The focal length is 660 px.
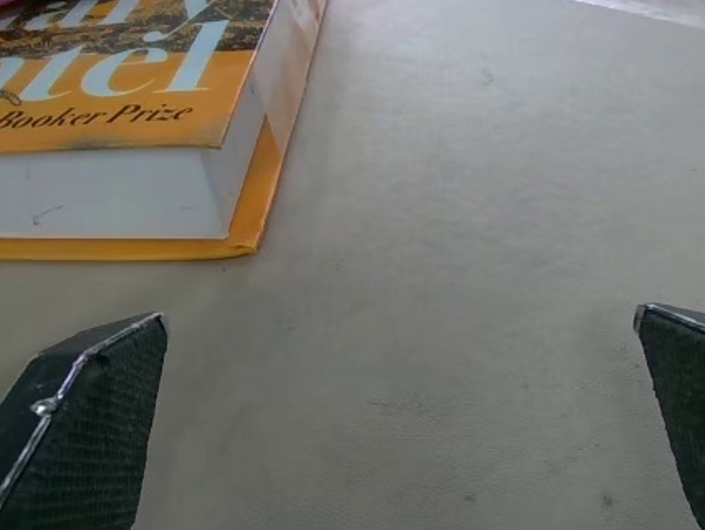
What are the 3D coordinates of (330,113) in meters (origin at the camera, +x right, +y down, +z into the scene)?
(-0.006, -0.043, 0.185)

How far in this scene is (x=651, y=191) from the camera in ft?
0.50

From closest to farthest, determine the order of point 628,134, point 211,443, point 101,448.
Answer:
point 101,448 < point 211,443 < point 628,134

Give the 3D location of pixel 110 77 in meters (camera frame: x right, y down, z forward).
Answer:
(-0.055, -0.043, 0.146)

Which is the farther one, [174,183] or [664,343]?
[174,183]

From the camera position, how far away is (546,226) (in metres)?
0.14

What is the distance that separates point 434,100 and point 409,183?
0.04 m

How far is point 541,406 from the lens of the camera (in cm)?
11.3

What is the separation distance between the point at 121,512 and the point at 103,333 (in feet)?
0.07

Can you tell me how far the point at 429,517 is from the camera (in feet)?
0.33

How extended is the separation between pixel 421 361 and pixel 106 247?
0.252 ft

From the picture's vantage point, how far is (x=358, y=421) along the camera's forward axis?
0.371ft

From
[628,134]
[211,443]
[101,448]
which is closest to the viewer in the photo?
[101,448]

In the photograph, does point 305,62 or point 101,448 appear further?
point 305,62

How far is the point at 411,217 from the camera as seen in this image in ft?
0.49

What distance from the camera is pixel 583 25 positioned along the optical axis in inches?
8.49

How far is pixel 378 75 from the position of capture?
0.653ft

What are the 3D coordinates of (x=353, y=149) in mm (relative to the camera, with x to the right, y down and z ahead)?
(0, -30, 172)

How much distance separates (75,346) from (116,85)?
83mm

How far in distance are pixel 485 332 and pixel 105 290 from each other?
0.271ft

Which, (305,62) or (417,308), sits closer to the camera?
(417,308)

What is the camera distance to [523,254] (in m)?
0.14

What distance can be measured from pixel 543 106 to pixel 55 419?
0.15 meters
